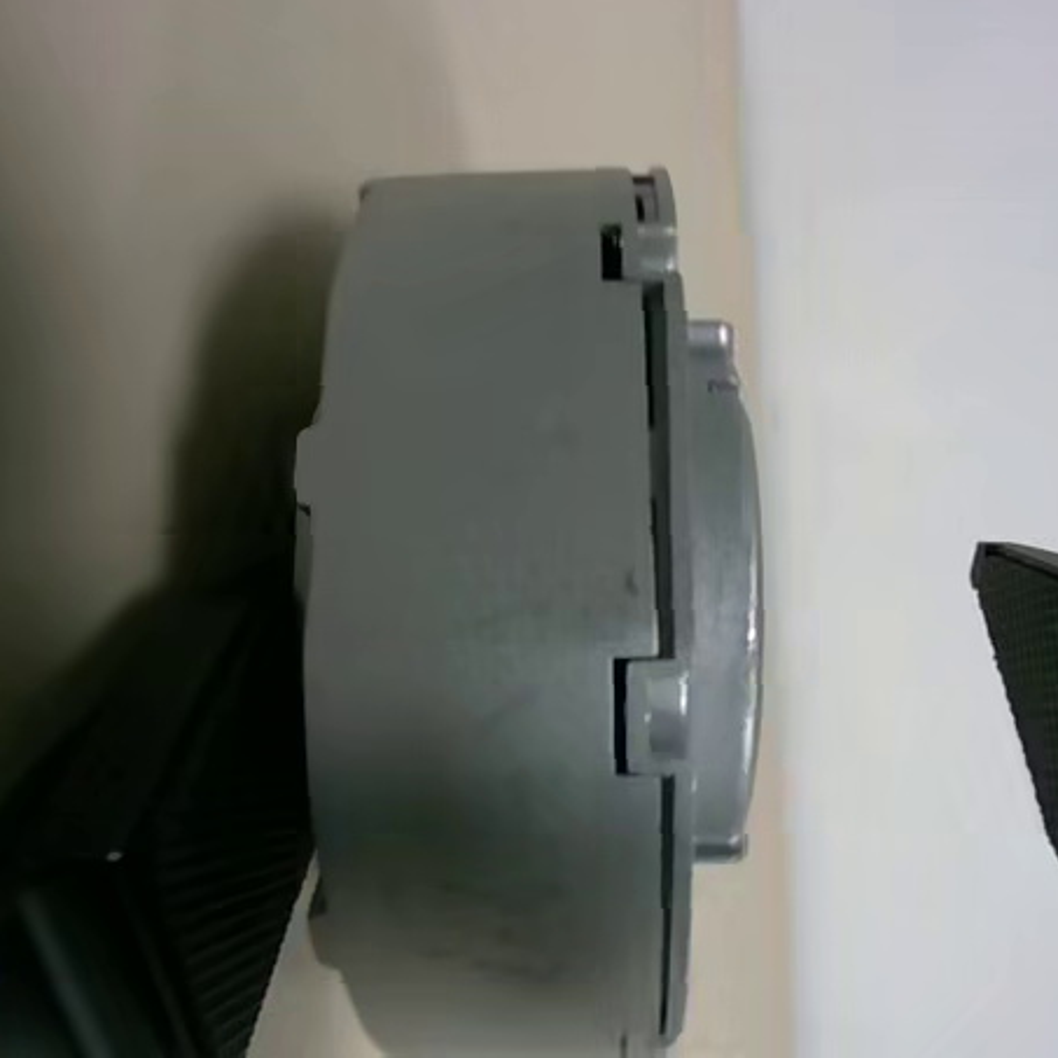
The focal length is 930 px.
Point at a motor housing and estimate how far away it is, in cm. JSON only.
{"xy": [489, 617], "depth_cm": 6.8}
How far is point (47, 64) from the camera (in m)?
0.075
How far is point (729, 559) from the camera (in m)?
0.080
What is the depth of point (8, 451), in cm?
7.1
